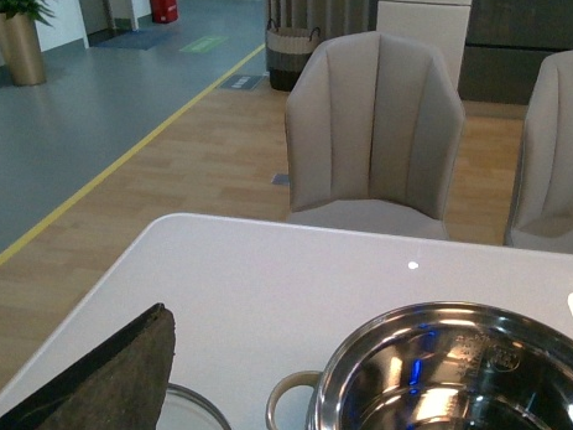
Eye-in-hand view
> distance the spot at pixel (144, 388) and the spot at pixel (201, 404)
In mm, please. Leave out the unit.
451
> depth of the spot at pixel (27, 383)
In mm, please. Leave out the unit.
555
> Depth reading at the spot at pixel (77, 327), in mm? Leave out the unit.
633
> Which is the far one, the spot at pixel (375, 301) or the spot at pixel (144, 388)?
spot at pixel (375, 301)
> Which is farther away in this picture, the spot at pixel (201, 404) or the spot at pixel (326, 110)?
spot at pixel (326, 110)
> What's the z-distance of the spot at pixel (430, 270) from the camera, in mm? Leave out the unit.
716
